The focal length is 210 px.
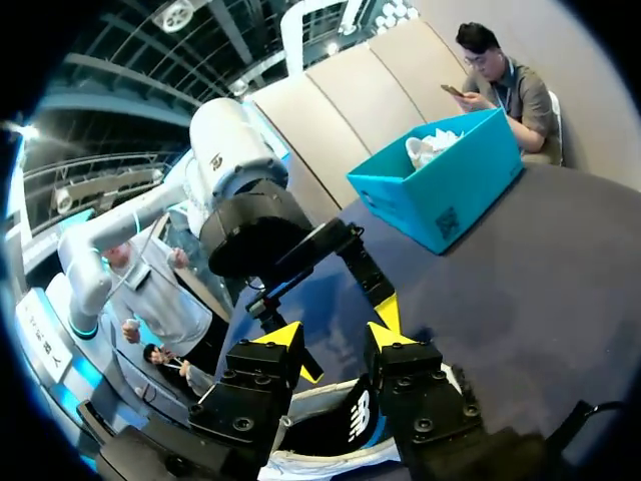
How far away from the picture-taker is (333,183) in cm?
192.6

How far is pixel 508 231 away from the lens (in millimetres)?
243

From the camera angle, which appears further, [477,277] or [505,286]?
[477,277]

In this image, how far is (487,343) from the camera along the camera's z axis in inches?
6.51

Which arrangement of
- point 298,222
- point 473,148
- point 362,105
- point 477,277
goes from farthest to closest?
point 362,105
point 473,148
point 477,277
point 298,222

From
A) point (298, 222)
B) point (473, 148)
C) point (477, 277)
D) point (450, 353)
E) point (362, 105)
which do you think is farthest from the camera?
point (362, 105)

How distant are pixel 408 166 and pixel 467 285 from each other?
0.48m

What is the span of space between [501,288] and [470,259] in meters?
0.08

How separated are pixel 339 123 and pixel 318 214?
37.52 inches

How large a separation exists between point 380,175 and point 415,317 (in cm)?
46.8

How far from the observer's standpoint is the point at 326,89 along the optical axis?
1715mm

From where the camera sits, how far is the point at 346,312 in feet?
1.20

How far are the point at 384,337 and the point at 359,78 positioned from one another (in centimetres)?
242.8

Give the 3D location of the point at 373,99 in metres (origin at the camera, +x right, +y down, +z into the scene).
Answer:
(0.402, -1.538, 1.800)

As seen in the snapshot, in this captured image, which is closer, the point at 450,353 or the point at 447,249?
the point at 450,353

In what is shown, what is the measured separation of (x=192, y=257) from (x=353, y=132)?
225.3 cm

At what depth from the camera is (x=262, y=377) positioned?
6.8 centimetres

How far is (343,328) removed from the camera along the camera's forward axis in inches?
13.37

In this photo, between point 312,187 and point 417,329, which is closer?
point 417,329

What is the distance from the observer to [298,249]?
174 mm

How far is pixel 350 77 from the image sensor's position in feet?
5.53

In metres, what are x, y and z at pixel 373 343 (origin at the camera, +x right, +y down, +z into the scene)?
(0.020, 0.049, 0.098)

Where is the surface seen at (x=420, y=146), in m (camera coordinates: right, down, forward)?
(0.233, -0.271, 0.496)
